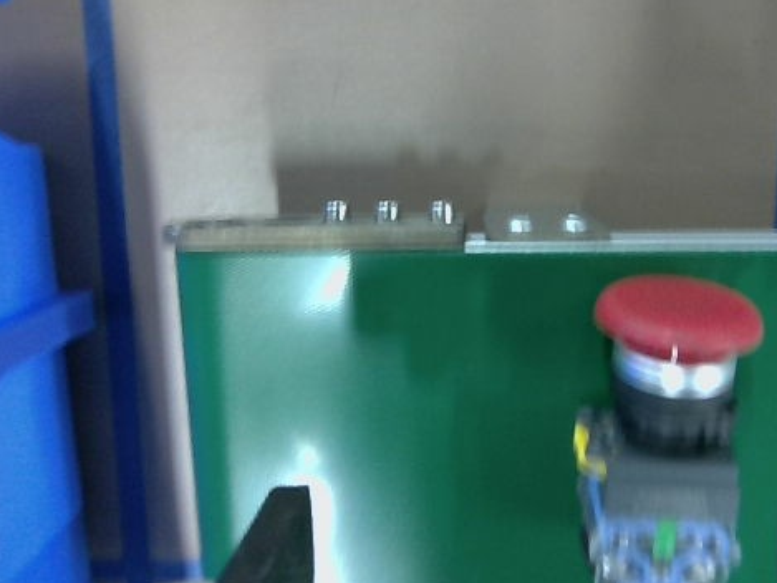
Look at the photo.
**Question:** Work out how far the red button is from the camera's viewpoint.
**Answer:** That's 199 mm.

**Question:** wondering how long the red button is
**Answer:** Estimated 44 mm.

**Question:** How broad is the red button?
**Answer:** roughly 22 mm

